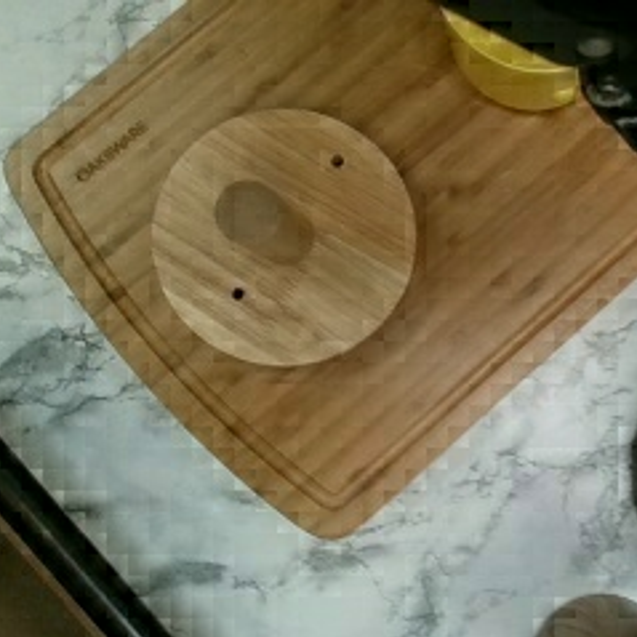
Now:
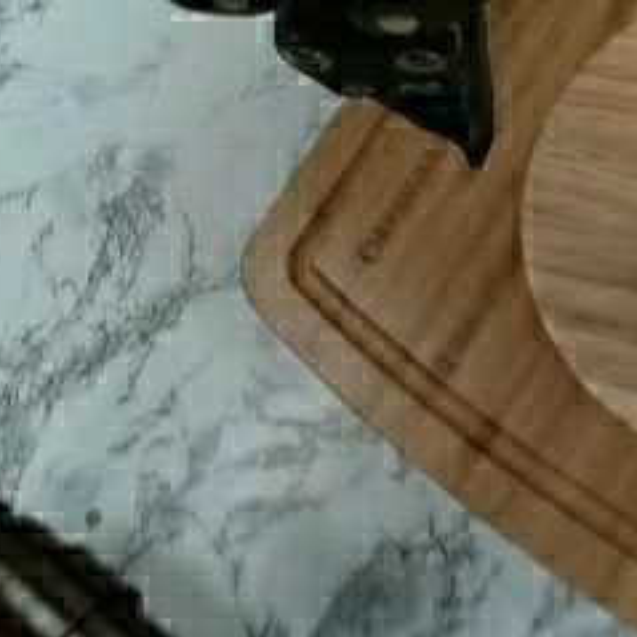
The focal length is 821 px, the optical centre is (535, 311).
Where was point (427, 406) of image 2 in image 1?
[91, 269]
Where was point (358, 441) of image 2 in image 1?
[53, 272]
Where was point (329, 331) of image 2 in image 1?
[48, 211]
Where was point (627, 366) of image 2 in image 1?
[186, 287]
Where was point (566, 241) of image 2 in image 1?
[178, 216]
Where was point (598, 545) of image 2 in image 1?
[157, 362]
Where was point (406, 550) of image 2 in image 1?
[65, 336]
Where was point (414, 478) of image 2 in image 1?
[77, 302]
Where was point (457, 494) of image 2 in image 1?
[93, 318]
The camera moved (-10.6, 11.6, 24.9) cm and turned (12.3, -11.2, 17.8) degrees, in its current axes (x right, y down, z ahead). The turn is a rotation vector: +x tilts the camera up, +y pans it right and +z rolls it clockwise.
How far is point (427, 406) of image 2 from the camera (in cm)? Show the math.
In image 1: (91, 269)
Lens distortion: small
With the camera's turn undone = (91, 269) rotated by (-12.3, 11.2, -17.8) degrees = (304, 548)
Shift in y = 548 - 406 = 142 px
Pixels from centre = 548 - 311 = 237 px
Depth = (focal length * move down - pixels from centre * move ahead) / shift = (821 * 11.6 - 237 * 24.9) / 142 = (9523.6 - 5901.3) / 142 = 3622.3 / 142 = 25.5 cm
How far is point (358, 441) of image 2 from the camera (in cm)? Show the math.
In image 1: (53, 272)
Lens distortion: small
With the camera's turn undone = (53, 272) rotated by (-12.3, 11.2, -17.8) degrees = (273, 561)
Shift in y = 561 - 441 = 120 px
Pixels from centre = 561 - 311 = 250 px
Depth = (focal length * move down - pixels from centre * move ahead) / shift = (821 * 11.6 - 250 * 24.9) / 120 = (9523.6 - 6225) / 120 = 3298.6 / 120 = 27.5 cm
